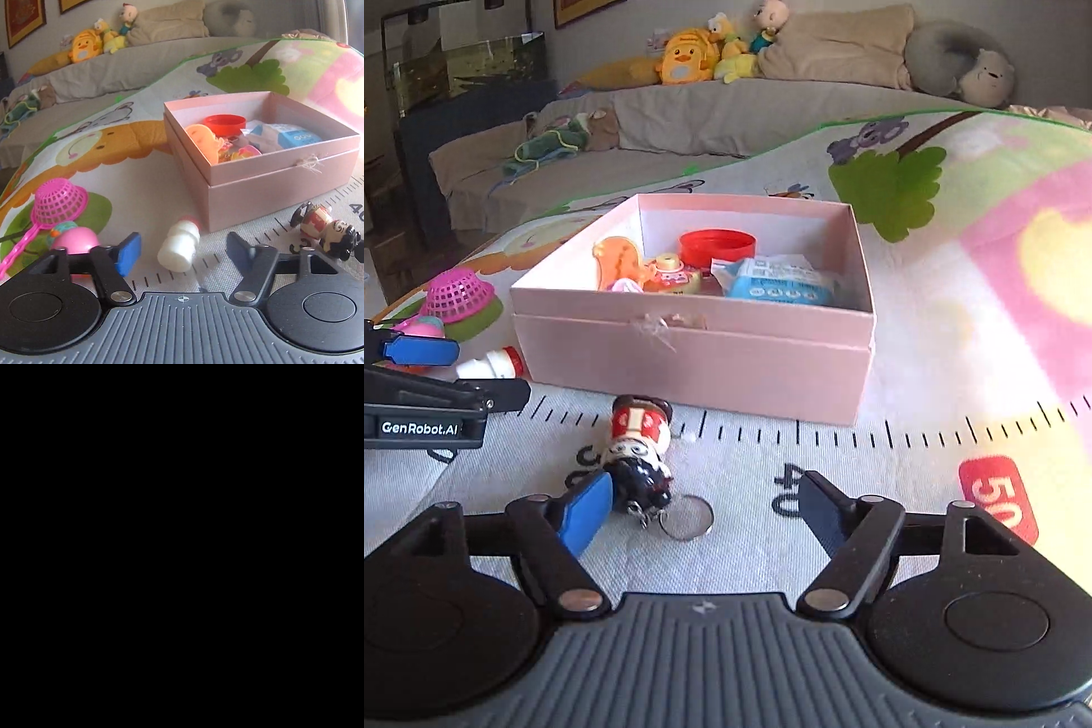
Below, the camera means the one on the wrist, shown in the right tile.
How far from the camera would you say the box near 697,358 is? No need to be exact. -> approximately 21 cm
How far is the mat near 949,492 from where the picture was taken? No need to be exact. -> approximately 18 cm
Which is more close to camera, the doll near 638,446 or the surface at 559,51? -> the doll near 638,446
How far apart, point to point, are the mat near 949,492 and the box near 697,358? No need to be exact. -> approximately 14 cm
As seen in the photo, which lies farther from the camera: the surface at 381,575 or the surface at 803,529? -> the surface at 803,529
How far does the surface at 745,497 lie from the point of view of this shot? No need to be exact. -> approximately 18 cm
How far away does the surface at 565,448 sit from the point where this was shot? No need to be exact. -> approximately 21 cm
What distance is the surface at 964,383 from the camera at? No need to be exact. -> approximately 23 cm
